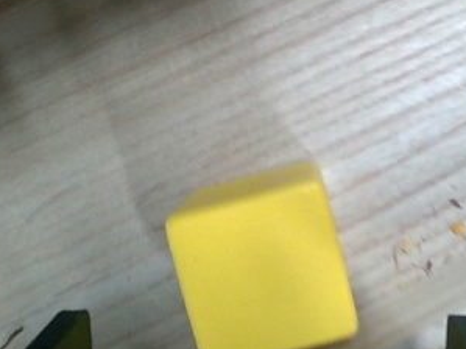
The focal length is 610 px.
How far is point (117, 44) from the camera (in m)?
0.22
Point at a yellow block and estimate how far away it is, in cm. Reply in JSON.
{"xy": [256, 251], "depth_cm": 17.8}
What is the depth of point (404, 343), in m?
0.20
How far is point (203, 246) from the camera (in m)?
0.18
